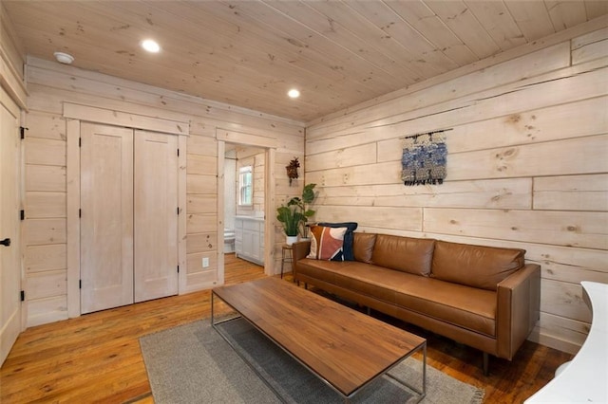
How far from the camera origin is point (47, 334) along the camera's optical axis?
7.89 feet

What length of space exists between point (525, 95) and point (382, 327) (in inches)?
90.3

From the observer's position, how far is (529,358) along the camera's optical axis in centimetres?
205

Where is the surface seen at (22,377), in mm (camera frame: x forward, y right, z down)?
(1823, -1916, 1199)

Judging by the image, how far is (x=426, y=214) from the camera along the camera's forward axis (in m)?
2.97

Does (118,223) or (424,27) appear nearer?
(424,27)

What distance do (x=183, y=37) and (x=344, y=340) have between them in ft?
8.42

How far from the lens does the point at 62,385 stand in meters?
1.76

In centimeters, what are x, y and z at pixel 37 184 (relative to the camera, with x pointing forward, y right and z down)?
(256, -254, -17)

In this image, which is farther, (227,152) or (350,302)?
(227,152)

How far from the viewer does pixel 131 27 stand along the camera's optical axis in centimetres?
206

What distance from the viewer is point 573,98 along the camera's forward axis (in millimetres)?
2078

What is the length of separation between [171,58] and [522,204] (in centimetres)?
342

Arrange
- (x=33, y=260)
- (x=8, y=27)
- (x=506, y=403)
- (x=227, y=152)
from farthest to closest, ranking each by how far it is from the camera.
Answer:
(x=227, y=152), (x=33, y=260), (x=8, y=27), (x=506, y=403)

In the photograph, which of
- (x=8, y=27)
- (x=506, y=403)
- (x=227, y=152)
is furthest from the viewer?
(x=227, y=152)

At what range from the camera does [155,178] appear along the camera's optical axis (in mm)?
3195

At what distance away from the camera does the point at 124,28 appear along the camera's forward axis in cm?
209

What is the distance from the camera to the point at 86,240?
2805mm

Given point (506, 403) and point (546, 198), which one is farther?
point (546, 198)

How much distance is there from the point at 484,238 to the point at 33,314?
14.2 ft

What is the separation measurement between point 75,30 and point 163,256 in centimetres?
233

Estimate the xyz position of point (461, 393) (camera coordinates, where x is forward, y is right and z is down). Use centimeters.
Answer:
(170, 100, 121)

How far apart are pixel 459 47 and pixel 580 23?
79cm
